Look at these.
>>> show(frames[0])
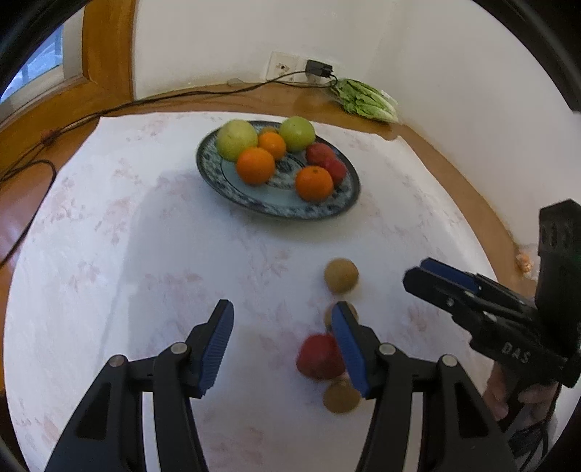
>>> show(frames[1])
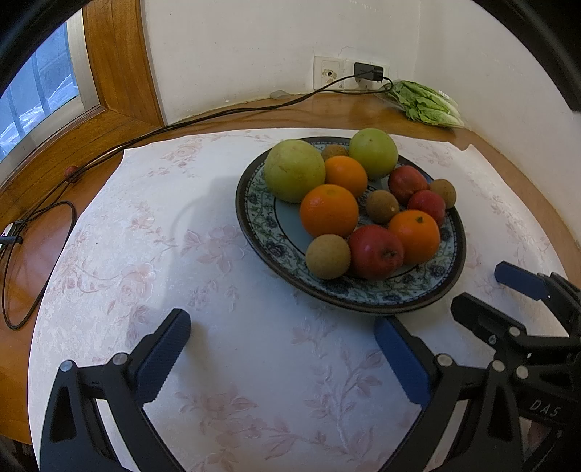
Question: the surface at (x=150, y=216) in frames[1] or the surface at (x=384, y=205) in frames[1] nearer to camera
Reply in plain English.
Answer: The surface at (x=384, y=205) in frames[1].

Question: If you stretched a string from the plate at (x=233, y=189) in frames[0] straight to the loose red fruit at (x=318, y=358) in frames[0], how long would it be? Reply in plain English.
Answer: Estimated: 6.0 in.

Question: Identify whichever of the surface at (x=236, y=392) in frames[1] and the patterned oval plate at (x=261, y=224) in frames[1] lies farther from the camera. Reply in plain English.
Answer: The farther one is the patterned oval plate at (x=261, y=224) in frames[1].

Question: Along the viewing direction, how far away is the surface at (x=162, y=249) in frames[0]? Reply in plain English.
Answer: Roughly 5.9 in.

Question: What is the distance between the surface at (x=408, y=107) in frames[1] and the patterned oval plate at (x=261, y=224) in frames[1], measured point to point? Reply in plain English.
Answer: I get 17.9 in.

